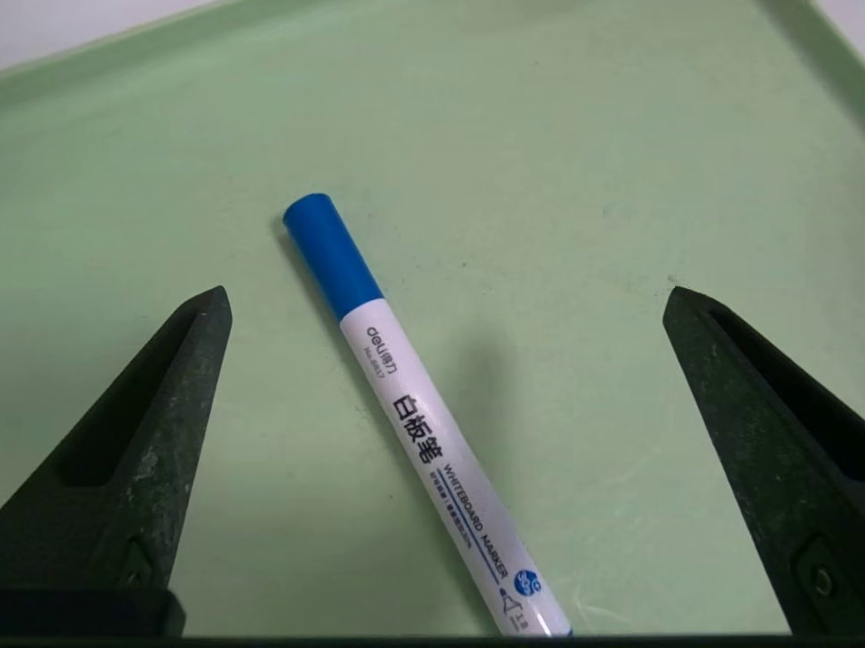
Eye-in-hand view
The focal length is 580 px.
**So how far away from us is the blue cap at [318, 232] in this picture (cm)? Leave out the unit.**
16.9

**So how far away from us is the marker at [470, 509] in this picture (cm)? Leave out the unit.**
14.7

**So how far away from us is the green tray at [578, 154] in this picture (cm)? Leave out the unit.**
20.1

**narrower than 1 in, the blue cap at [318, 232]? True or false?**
True

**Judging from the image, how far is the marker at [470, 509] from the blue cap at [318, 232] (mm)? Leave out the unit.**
87

